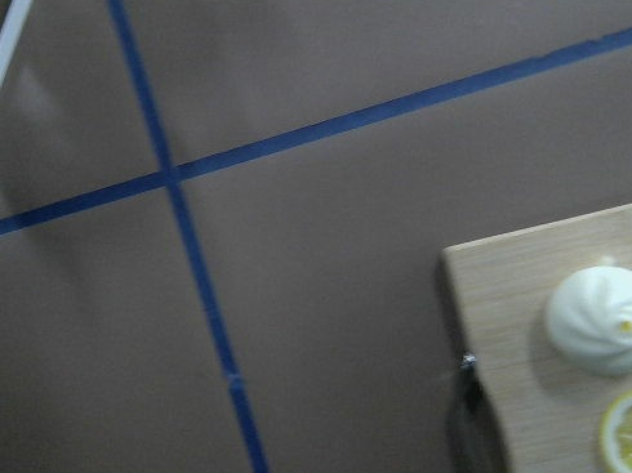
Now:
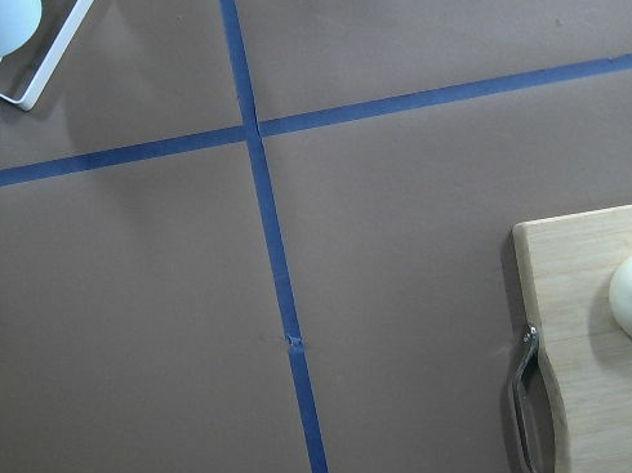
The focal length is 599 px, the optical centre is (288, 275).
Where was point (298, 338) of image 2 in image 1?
[236, 374]
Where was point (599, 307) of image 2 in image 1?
[538, 332]
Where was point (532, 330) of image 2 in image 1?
[469, 358]
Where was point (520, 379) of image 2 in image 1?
[465, 406]
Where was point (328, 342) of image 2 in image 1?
[263, 379]
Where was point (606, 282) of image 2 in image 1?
[543, 306]
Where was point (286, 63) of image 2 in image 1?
[198, 102]
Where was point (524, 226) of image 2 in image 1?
[449, 251]
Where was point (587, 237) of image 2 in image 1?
[521, 257]
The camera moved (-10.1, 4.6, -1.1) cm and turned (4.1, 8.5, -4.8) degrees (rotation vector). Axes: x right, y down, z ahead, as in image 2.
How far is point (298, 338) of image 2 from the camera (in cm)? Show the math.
In image 1: (236, 374)
Lens distortion: small
Corrected for the turn = (236, 374) rotated by (-4.1, -8.5, 4.8) degrees = (133, 413)
Shift in x = 133 - 298 = -165 px
Pixels from centre = 133 - 288 = -155 px
Depth = (focal length * move right - pixels from centre * move ahead) / shift = (599 * (-10.1) - (-155) * (-1.1)) / (-165) = (-6049.9 - 170.5) / (-165) = -6220.4 / (-165) = 37.7 cm
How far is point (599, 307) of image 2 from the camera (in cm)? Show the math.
In image 1: (538, 332)
Lens distortion: small
Corrected for the turn = (538, 332) rotated by (-4.1, -8.5, 4.8) degrees = (434, 388)
Shift in x = 434 - 599 = -165 px
Pixels from centre = 434 - 288 = 146 px
Depth = (focal length * move right - pixels from centre * move ahead) / shift = (599 * (-10.1) - 146 * (-1.1)) / (-165) = (-6049.9 - (-160.6)) / (-165) = -5889.3 / (-165) = 35.7 cm
